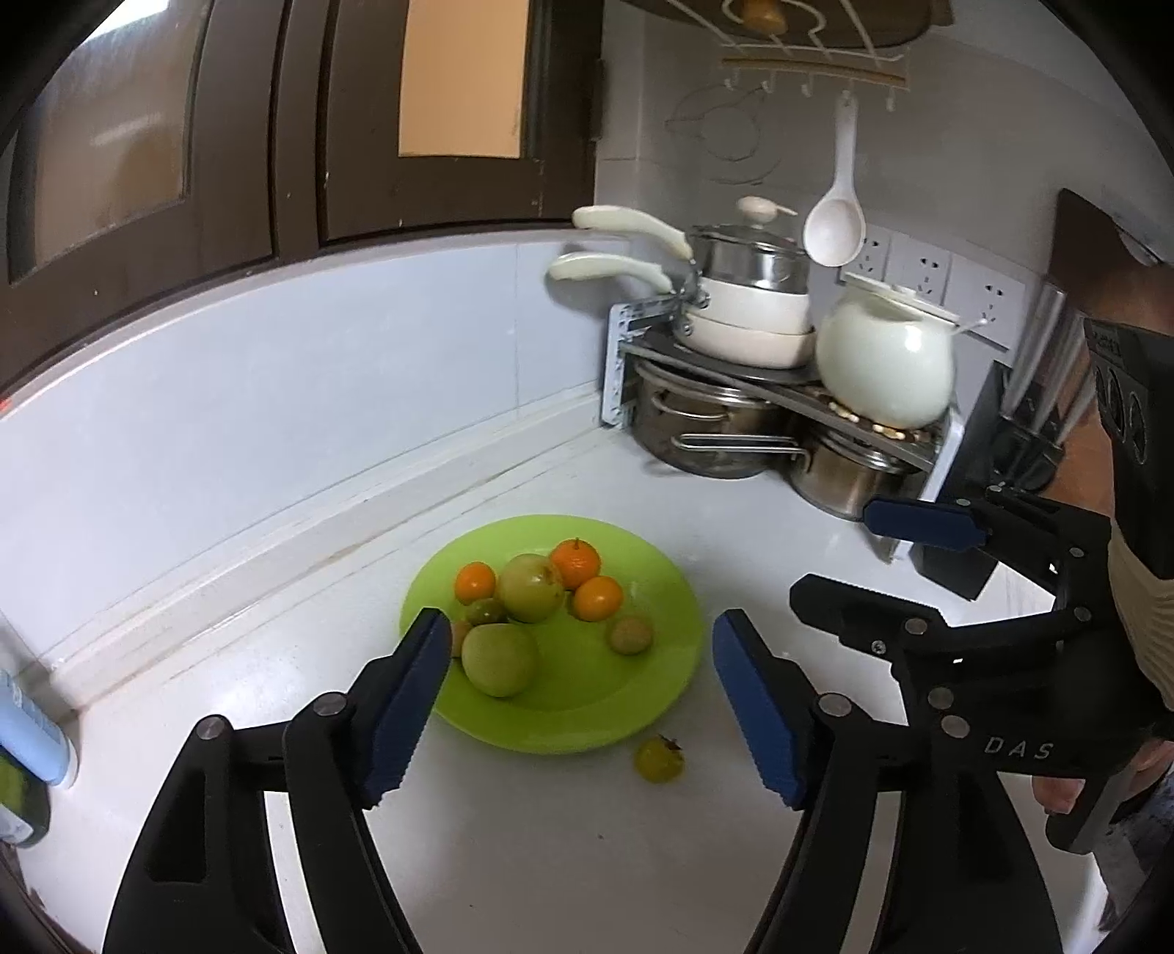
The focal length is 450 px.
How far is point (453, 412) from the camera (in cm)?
42.9
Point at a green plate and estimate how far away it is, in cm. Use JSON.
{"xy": [588, 697], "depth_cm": 27.6}
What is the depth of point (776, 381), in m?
0.417
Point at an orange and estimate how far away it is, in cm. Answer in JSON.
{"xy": [601, 594], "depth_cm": 31.8}
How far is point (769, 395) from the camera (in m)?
0.413
